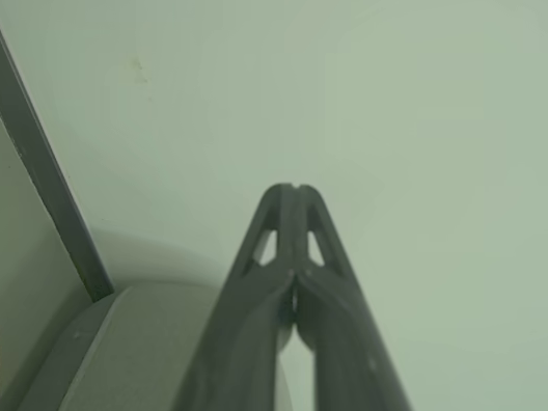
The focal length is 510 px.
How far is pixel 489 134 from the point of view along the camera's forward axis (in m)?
0.578

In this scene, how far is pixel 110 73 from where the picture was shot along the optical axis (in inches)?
23.76

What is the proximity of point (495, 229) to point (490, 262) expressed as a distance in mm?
58

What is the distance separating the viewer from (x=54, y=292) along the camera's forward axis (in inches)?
30.85

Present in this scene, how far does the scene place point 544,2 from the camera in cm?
48.4

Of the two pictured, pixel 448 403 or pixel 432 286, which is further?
pixel 448 403

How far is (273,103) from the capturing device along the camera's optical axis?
0.597 m

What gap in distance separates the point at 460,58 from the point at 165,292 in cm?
52.2

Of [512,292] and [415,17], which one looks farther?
[512,292]

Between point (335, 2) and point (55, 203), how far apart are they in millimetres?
492

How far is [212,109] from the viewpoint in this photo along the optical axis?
0.614 m

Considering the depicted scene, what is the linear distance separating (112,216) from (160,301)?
14.4cm

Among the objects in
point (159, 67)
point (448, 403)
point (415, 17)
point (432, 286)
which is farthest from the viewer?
point (448, 403)

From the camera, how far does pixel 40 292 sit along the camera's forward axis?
2.466 feet

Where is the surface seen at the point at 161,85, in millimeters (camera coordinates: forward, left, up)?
(604, 134, 144)

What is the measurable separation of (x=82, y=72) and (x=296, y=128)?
270 millimetres

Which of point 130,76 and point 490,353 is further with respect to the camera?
point 490,353

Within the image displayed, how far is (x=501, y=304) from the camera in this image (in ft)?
2.397

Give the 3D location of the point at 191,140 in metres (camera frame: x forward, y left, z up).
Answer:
(0.646, 0.104, 0.083)

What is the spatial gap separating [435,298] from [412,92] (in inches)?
13.14

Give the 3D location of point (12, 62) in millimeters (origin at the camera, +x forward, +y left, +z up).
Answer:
(614, 321, 176)

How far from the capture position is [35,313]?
738 millimetres

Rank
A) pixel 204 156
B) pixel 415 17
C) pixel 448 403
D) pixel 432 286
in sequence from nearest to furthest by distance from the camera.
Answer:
1. pixel 415 17
2. pixel 204 156
3. pixel 432 286
4. pixel 448 403
